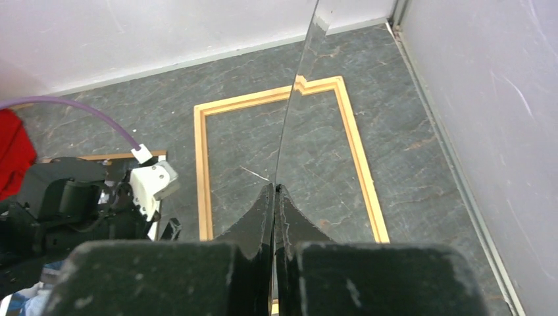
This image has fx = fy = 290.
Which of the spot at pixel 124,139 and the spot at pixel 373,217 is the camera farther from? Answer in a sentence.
Seen from the camera, of the spot at pixel 124,139 and the spot at pixel 373,217 the further one is the spot at pixel 124,139.
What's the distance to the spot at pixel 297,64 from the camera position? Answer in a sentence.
As far as I can tell, the spot at pixel 297,64 is 66.4 cm from the camera.
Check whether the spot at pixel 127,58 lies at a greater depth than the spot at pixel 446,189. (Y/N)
Y.
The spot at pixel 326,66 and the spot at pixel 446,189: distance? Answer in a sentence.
As the crow flies, the spot at pixel 326,66 to the spot at pixel 446,189 is 35.9 cm.
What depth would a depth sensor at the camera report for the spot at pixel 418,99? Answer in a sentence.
From the viewpoint of this photo, the spot at pixel 418,99 is 59.4 cm away.
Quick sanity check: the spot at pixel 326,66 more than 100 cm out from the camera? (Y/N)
N.
